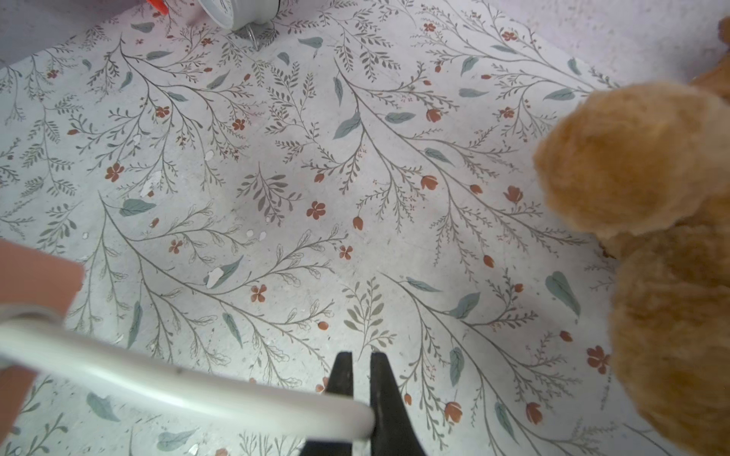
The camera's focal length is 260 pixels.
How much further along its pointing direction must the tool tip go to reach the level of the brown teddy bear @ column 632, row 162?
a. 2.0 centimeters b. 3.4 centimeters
b
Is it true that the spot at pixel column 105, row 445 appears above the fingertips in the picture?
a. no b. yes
a
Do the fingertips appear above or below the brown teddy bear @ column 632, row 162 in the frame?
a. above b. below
b
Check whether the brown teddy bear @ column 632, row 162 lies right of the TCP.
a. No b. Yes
b
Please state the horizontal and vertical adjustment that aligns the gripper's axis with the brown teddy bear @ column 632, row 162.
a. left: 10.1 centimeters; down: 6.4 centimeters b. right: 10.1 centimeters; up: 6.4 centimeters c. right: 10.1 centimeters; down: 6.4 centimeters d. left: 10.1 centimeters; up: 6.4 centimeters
b
